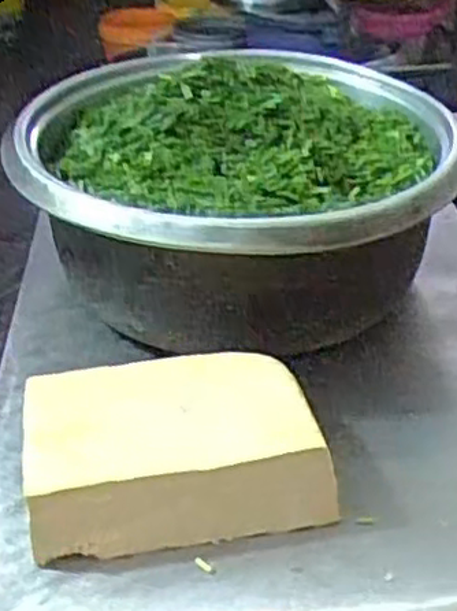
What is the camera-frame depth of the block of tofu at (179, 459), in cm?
62.8
